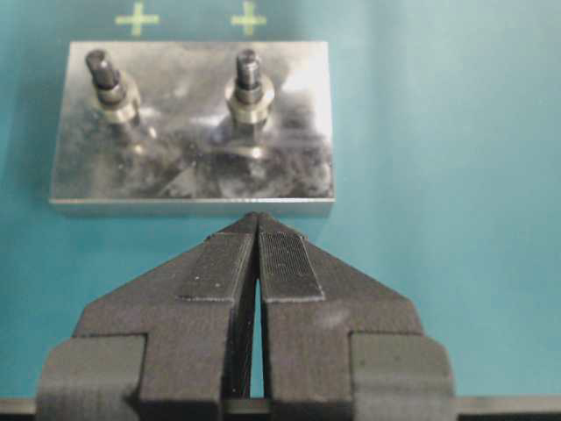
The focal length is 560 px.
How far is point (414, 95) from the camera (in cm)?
33.6
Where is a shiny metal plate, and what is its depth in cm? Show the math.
Position in the image: (181, 160)
Endpoints: (59, 128), (330, 128)
Apparent size = 330 - 59 = 271 px
Actual size: about 14.8 cm
Depth = focal length * actual size / apparent size = 560 * 14.8 / 271 = 30.6 cm
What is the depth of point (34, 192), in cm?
31.2
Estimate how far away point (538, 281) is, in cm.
29.6
